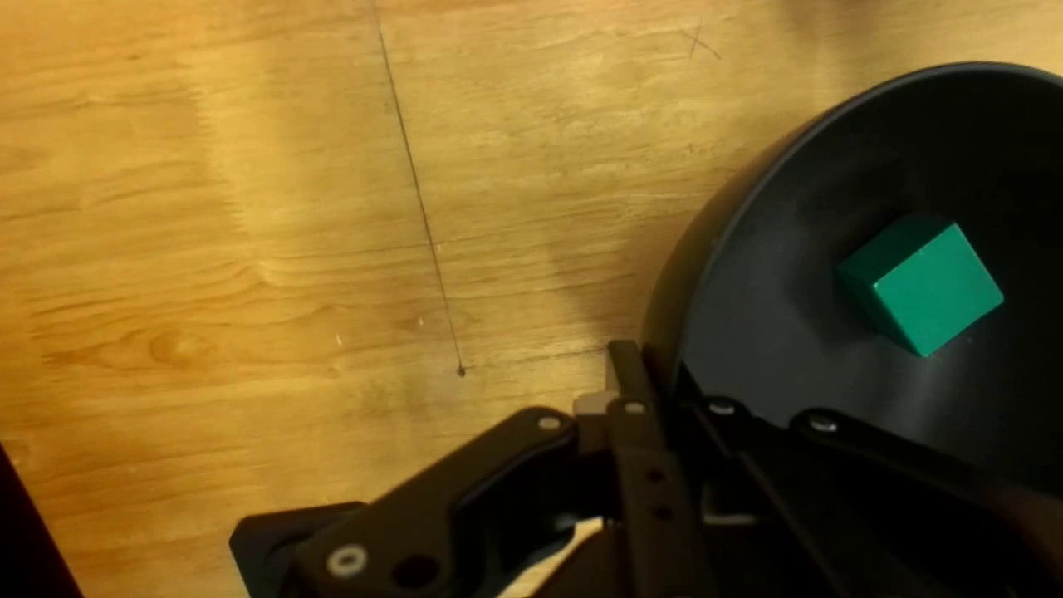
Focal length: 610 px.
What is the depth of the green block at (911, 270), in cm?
19.1
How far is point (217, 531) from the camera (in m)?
0.30
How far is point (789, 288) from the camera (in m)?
0.20
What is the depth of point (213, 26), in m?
0.22
